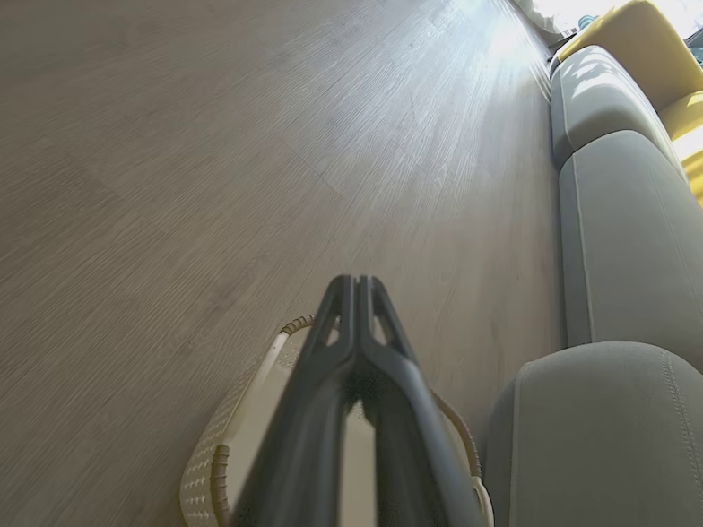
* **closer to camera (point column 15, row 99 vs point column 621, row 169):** point column 15, row 99
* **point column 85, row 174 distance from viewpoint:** 54cm
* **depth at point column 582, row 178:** 148cm
